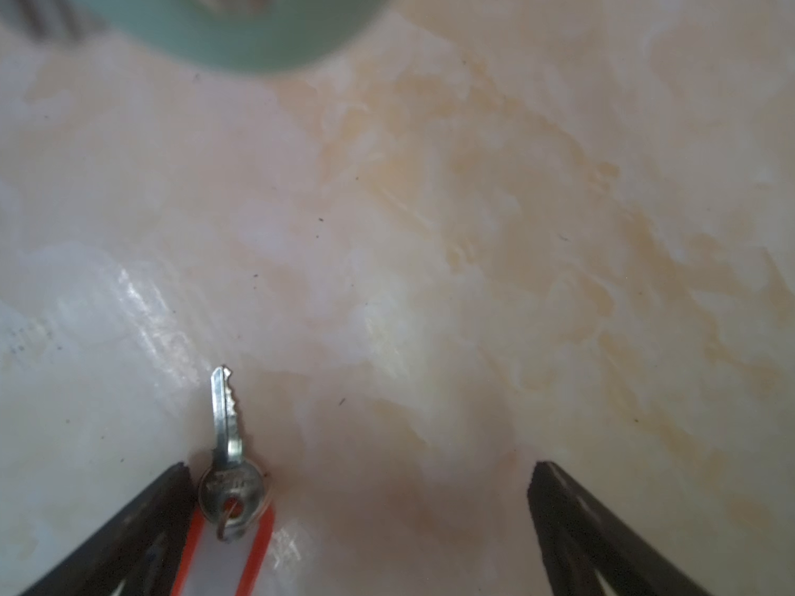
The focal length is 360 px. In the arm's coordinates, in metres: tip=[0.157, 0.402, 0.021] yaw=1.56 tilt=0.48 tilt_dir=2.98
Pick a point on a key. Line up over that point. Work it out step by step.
Key: at (231, 485)
Going straight down, the gripper lands at: (355, 467)
Gap right in the picture ≈ -0.034 m
Gap up in the picture ≈ -0.002 m
Picture right, in the arm's axes = (cos(yaw), sin(yaw)) = (cos(1.56), sin(1.56)) = (0.011, 1.000)
Picture up, in the arm's axes = (-sin(yaw), cos(yaw)) = (-1.000, 0.011)
Move = gap right * picture right + gap up * picture up = -0.034 * (0.011, 1.000) + (-0.002) * (-1.000, 0.011) = (0.002, -0.034) m
Goal = tip + move = (0.157, 0.402) + (0.002, -0.034) = (0.159, 0.368) m
Distance to move = sqrt(0.002^2 + (-0.034)^2) = 0.034 m
Lined up before moving (within 0.02 m)? 0.034 >= 0.02, so no
